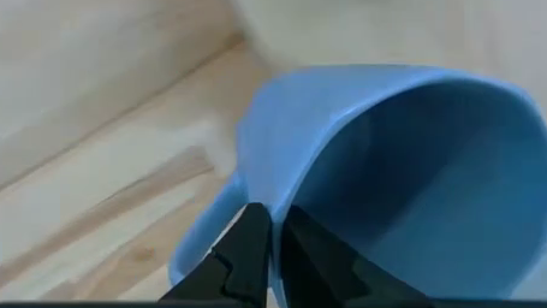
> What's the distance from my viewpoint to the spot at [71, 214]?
The camera is 329 mm from the spot at [71, 214].
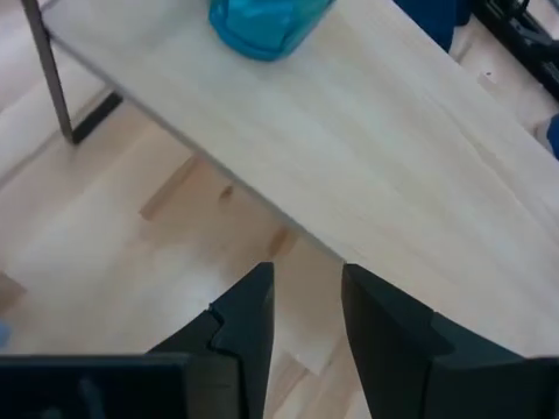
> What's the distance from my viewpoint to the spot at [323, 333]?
The camera is 376 mm from the spot at [323, 333].
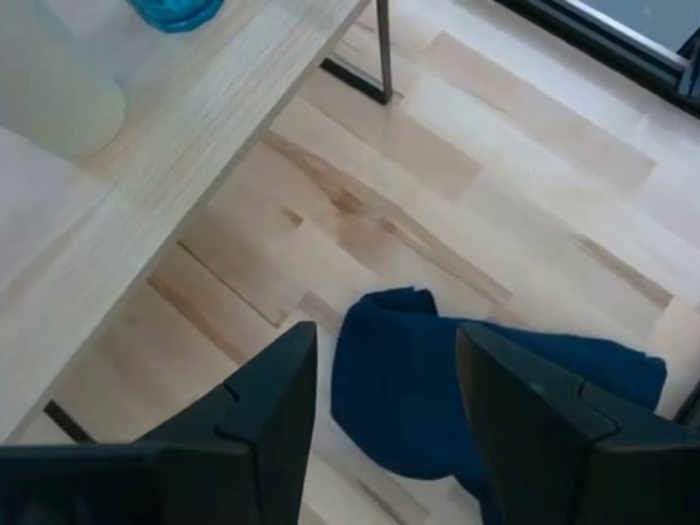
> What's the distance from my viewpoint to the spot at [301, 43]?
The camera is 289 mm from the spot at [301, 43].
